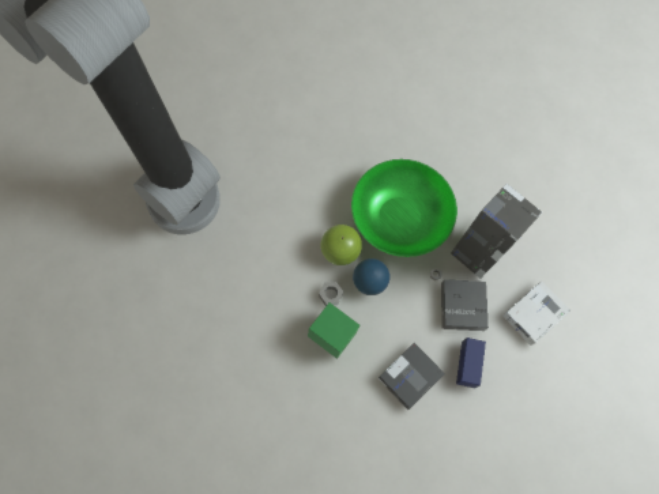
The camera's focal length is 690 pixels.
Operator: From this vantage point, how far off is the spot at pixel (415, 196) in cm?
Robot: 133
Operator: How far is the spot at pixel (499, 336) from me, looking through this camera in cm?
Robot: 126
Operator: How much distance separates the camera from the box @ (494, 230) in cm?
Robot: 111
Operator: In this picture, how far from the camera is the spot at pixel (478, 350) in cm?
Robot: 121
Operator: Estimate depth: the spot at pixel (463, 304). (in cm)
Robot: 125
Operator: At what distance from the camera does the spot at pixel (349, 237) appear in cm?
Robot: 123
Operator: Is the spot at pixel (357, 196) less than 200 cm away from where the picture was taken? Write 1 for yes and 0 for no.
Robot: 1
